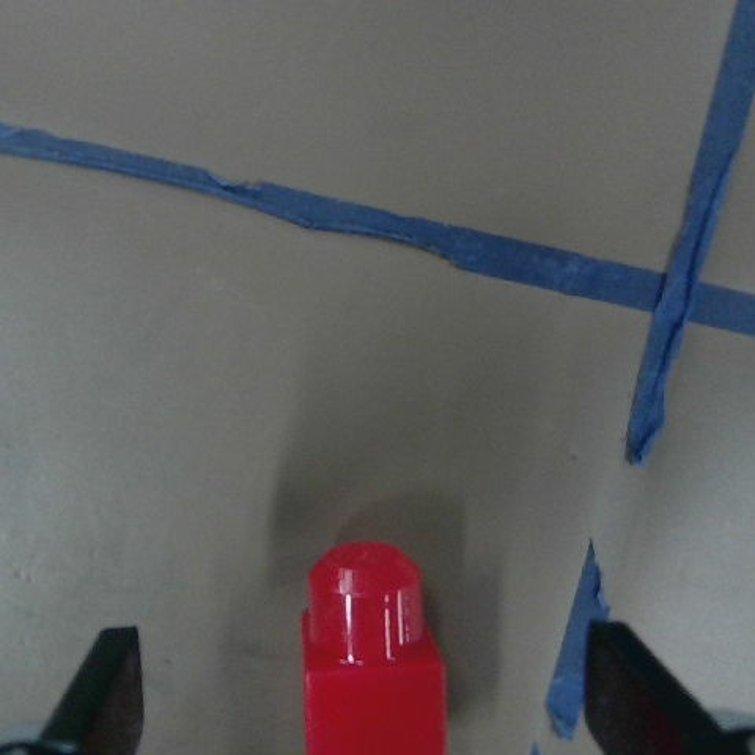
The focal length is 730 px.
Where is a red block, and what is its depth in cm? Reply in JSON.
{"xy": [373, 661], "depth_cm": 16.0}
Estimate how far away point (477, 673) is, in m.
0.192
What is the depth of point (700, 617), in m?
0.192
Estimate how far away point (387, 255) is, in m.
0.175
